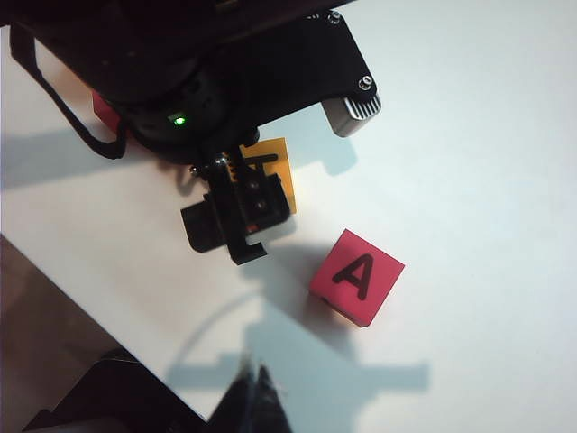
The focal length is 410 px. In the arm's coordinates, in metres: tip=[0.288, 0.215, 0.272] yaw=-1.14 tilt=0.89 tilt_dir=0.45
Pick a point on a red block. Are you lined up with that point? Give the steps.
Red block: at (357, 274)
Going straight down, the gripper lands at: (293, 364)
Offset right in the picture ≈ 0.047 m
Offset up in the picture ≈ 0.062 m
Picture right, in the arm's axes = (cos(yaw), sin(yaw)) = (cos(-1.14), sin(-1.14)) = (0.418, -0.909)
Picture up, in the arm's axes = (-sin(yaw), cos(yaw)) = (0.909, 0.418)
Move = offset right · picture right + offset up · picture up = 0.047 · (0.418, -0.909) + 0.062 · (0.909, 0.418) = (0.076, -0.017) m
Target = tip + move = (0.288, 0.215) + (0.076, -0.017) = (0.364, 0.198) m
Distance to move = √(0.076² + (-0.017)²) = 0.078 m
Lined up (within 0.02 m)? 0.078 ≥ 0.02, so no
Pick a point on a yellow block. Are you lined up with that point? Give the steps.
Yellow block: at (267, 151)
Going straight down, the gripper lands at: (293, 364)
Offset right in the picture ≈ -0.021 m
Offset up in the picture ≈ 0.157 m
Picture right, in the arm's axes = (cos(yaw), sin(yaw)) = (cos(-1.14), sin(-1.14)) = (0.418, -0.909)
Picture up, in the arm's axes = (-sin(yaw), cos(yaw)) = (0.909, 0.418)
Move = offset right · picture right + offset up · picture up = -0.021 · (0.418, -0.909) + 0.157 · (0.909, 0.418) = (0.134, 0.085) m
Target = tip + move = (0.288, 0.215) + (0.134, 0.085) = (0.422, 0.300) m
Distance to move = √(0.134² + 0.085²) = 0.159 m
Lined up (within 0.02 m)? 0.159 ≥ 0.02, so no
